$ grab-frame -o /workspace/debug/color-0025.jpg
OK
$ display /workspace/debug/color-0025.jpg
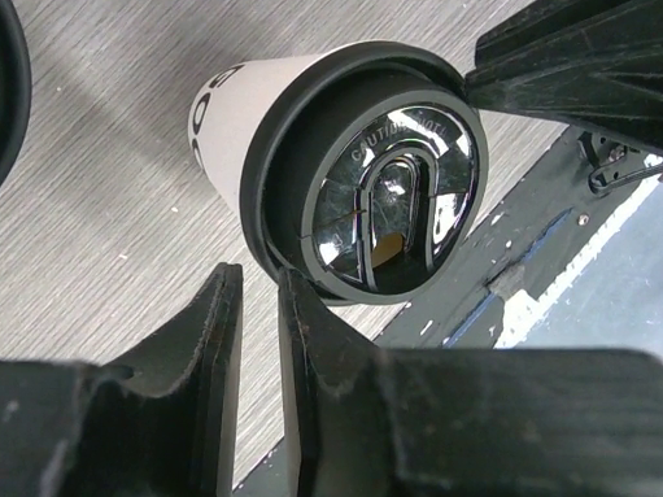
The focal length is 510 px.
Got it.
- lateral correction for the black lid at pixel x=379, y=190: right
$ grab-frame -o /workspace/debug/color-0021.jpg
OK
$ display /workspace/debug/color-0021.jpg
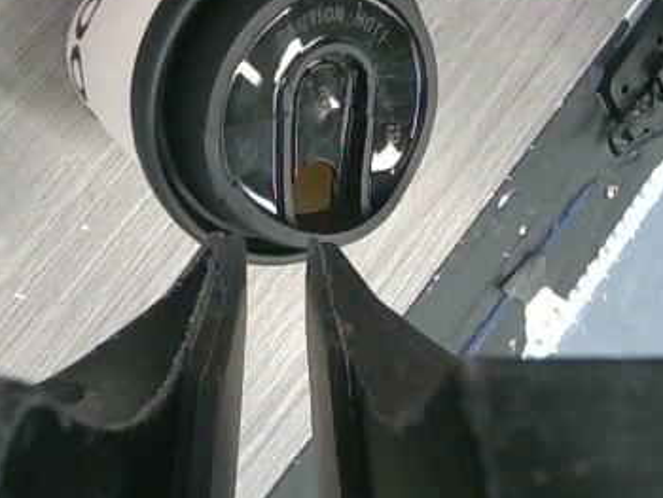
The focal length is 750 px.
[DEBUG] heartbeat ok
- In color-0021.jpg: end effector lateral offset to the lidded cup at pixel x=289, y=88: right: 0.4 cm
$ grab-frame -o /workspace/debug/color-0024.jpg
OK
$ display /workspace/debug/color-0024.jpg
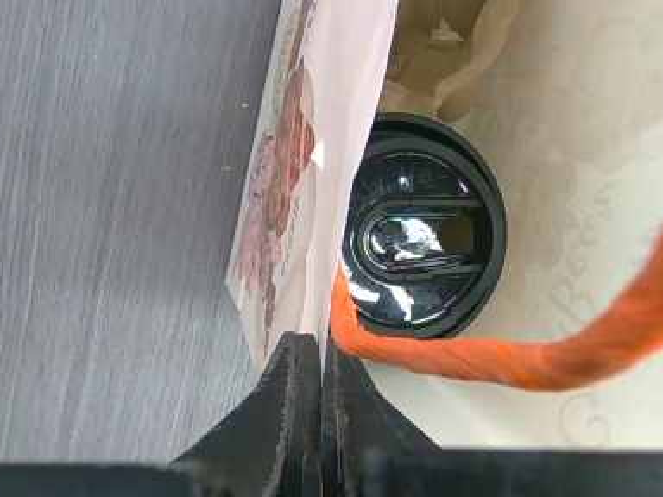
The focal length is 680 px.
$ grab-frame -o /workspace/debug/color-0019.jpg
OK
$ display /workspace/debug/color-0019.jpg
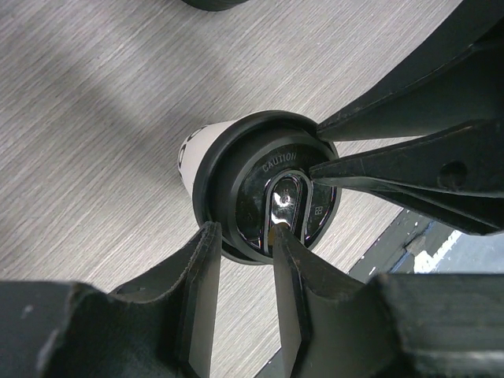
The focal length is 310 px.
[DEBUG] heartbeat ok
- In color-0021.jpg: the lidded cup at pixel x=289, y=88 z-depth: 17.0 cm
